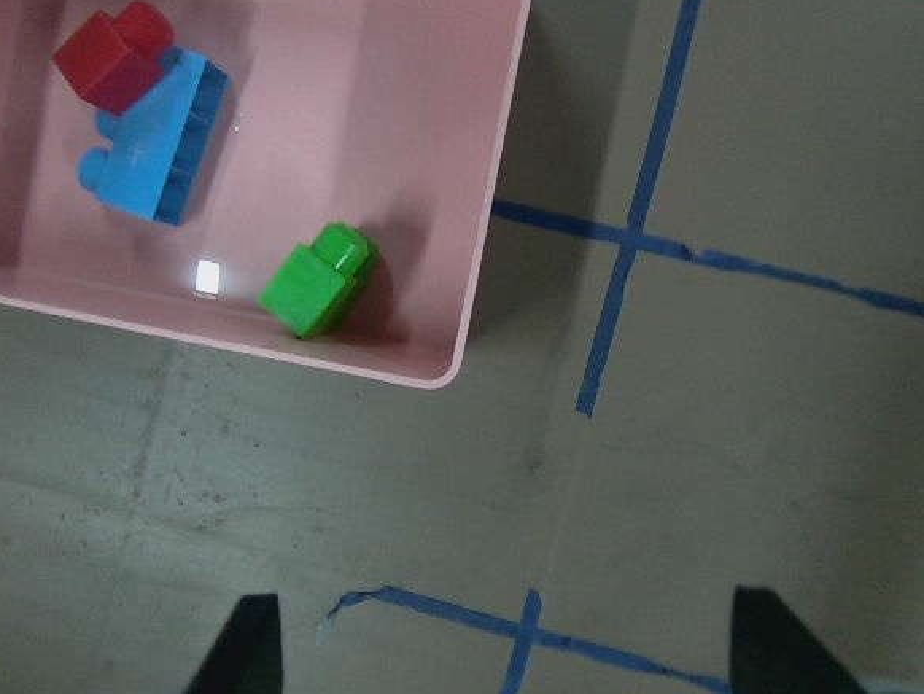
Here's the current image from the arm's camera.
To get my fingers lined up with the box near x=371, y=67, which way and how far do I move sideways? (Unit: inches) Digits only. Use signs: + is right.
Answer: -2.3
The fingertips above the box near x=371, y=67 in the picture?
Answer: no
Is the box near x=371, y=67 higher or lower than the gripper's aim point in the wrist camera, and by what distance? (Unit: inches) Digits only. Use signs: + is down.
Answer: -7.4
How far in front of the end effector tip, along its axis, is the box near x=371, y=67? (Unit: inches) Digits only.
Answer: 11.2
